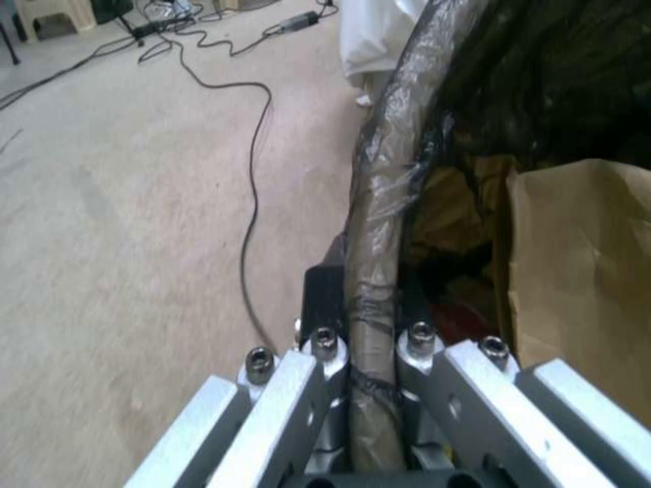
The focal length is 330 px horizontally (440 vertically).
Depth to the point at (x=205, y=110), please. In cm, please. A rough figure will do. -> The camera is 109 cm from the point at (x=205, y=110).
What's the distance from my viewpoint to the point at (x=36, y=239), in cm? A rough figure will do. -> The point at (x=36, y=239) sits about 78 cm away.
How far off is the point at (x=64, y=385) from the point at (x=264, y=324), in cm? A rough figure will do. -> About 34 cm.
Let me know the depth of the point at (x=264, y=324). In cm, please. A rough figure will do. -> The camera is 57 cm from the point at (x=264, y=324).
